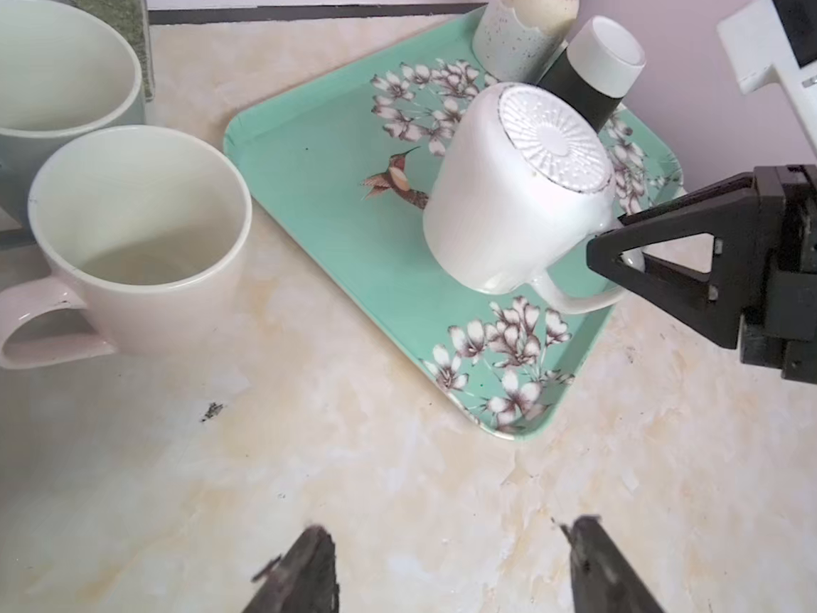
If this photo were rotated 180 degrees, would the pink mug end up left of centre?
no

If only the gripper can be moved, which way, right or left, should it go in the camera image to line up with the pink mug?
left

